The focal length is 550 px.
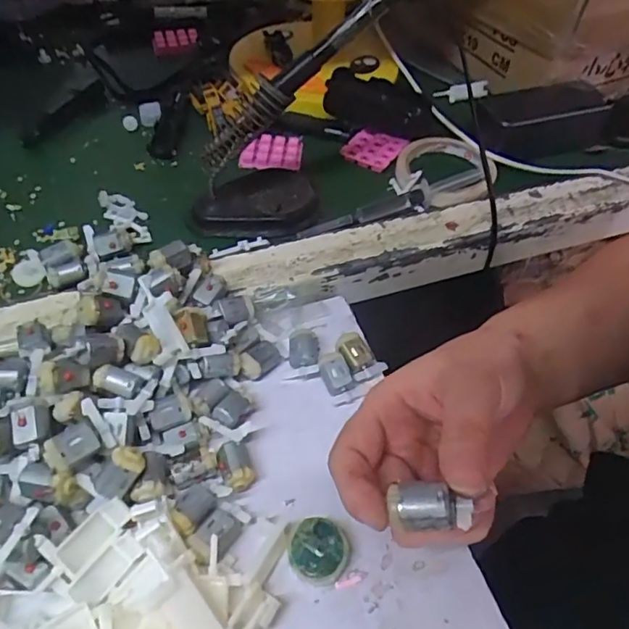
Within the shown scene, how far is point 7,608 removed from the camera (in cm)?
27.5

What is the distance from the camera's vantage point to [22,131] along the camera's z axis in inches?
21.99

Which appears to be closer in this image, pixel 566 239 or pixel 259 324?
pixel 259 324

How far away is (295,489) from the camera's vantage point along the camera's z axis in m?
0.341

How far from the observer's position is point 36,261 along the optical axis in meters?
0.434

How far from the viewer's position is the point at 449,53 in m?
0.634

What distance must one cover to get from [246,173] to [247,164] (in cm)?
2.0

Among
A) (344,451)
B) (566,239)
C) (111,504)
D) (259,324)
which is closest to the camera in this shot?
(344,451)

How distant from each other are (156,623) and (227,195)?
1.099 feet

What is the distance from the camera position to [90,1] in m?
0.716

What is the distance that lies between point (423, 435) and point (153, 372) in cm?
17.5

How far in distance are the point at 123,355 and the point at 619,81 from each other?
62.3 centimetres

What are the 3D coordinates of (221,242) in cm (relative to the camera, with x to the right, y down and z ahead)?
(-8.0, -6.2, 47.2)

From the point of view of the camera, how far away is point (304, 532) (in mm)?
311

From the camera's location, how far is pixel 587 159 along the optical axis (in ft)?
1.828

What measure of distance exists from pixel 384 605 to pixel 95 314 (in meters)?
0.245

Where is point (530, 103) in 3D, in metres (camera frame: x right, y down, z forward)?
(0.227, -0.222, 0.580)

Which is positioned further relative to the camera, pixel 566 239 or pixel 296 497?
pixel 566 239

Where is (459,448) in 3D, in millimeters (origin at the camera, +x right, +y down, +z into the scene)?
(61, 57, 232)

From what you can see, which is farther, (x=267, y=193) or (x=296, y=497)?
(x=267, y=193)

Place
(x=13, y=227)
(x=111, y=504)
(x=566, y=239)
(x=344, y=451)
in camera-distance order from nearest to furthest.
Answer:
(x=344, y=451) → (x=111, y=504) → (x=13, y=227) → (x=566, y=239)

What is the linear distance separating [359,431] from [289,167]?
0.340m

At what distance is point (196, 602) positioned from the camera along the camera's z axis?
0.880ft
